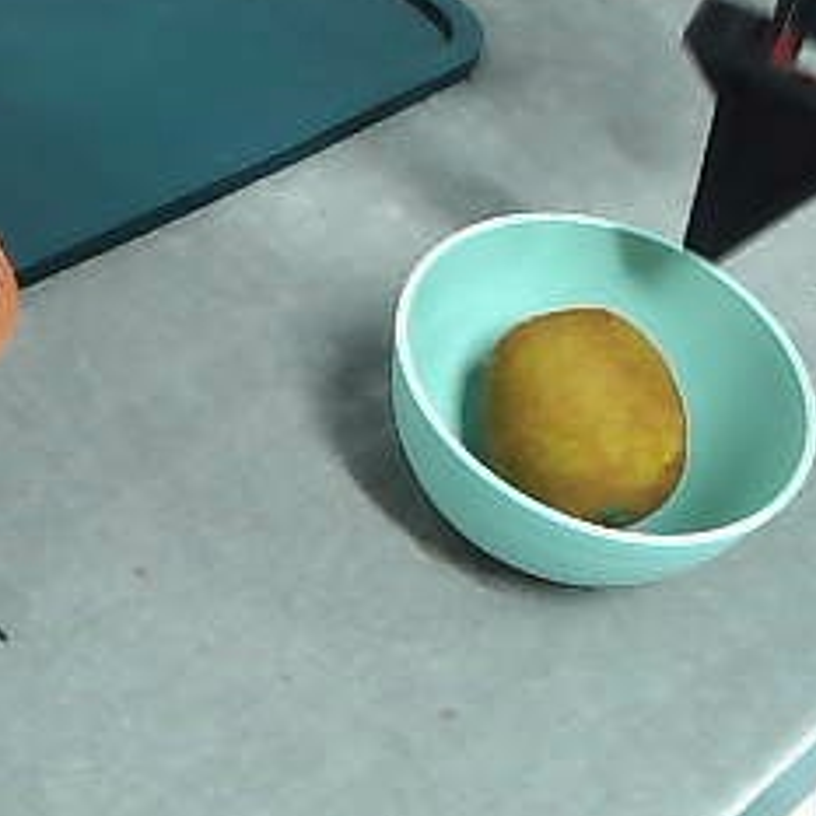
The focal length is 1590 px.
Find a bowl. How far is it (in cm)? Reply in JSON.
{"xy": [537, 520], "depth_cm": 42.0}
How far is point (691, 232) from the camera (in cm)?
49.1
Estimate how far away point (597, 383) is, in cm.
45.0
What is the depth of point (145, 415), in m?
0.475
